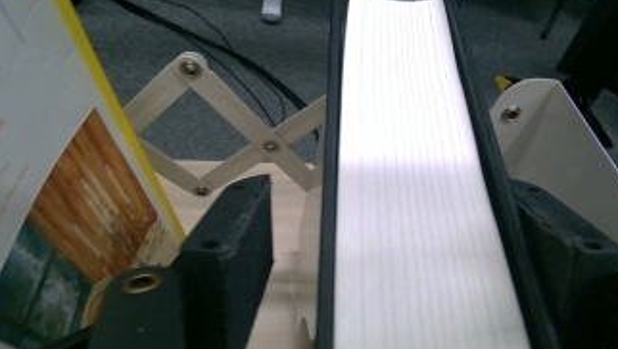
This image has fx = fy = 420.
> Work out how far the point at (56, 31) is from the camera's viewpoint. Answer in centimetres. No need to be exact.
13
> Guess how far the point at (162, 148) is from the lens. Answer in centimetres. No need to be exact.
113
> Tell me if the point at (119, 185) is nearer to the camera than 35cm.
yes
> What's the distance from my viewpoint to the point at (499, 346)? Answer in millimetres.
72
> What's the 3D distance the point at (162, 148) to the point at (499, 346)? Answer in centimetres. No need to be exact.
114
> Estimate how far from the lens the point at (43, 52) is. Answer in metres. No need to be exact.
0.13
